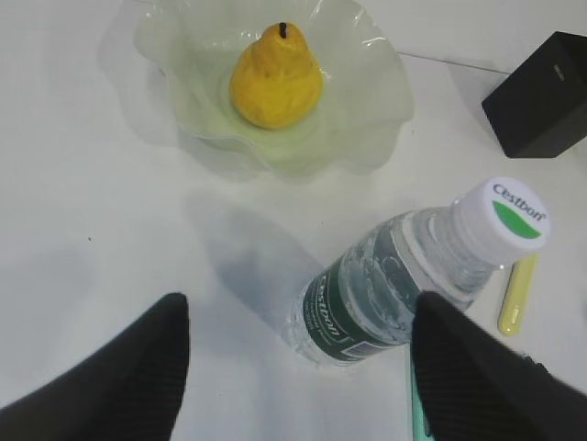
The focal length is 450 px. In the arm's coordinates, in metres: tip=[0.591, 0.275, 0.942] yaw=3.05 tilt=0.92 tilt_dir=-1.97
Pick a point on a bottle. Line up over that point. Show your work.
Bottle: at (353, 312)
Where the gripper would land: (184, 394)
Offset right in the image ~ 0.067 m
Offset up in the image ~ 0.033 m
Image right, in the arm's axes = (cos(yaw), sin(yaw)) = (cos(3.05), sin(3.05)) = (-0.996, 0.091)
Image up, in the arm's axes = (-sin(yaw), cos(yaw)) = (-0.091, -0.996)
Move = offset right * image right + offset up * image up = 0.067 * (-0.996, 0.091) + 0.033 * (-0.091, -0.996) = (-0.070, -0.027) m
Target = tip + move = (0.591, 0.275) + (-0.070, -0.027) = (0.521, 0.248) m
Length of the move = sqrt((-0.070)**2 + (-0.027)**2) = 0.075 m
Lined up to begin with (within 0.02 m)? 0.075 >= 0.02, so no
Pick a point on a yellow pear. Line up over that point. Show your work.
Yellow pear: at (276, 82)
Where the gripper would land: (184, 394)
Offset right in the image ~ 0.032 m
Offset up in the image ~ 0.208 m
Image right, in the arm's axes = (cos(yaw), sin(yaw)) = (cos(3.05), sin(3.05)) = (-0.996, 0.091)
Image up, in the arm's axes = (-sin(yaw), cos(yaw)) = (-0.091, -0.996)
Move = offset right * image right + offset up * image up = 0.032 * (-0.996, 0.091) + 0.208 * (-0.091, -0.996) = (-0.051, -0.204) m
Target = tip + move = (0.591, 0.275) + (-0.051, -0.204) = (0.540, 0.071) m
Length of the move = sqrt((-0.051)**2 + (-0.204)**2) = 0.210 m
Lined up to begin with (within 0.02 m)? 0.210 >= 0.02, so no
